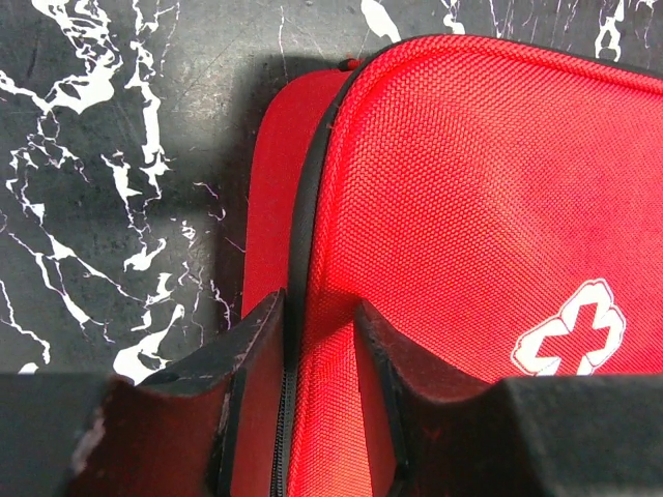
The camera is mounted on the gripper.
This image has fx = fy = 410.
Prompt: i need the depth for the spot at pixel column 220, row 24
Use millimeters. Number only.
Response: 176

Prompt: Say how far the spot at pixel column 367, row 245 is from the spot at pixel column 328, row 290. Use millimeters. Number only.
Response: 20

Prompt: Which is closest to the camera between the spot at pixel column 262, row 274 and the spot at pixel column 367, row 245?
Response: spot at pixel column 367, row 245

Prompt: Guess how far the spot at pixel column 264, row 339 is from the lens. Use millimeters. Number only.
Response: 101

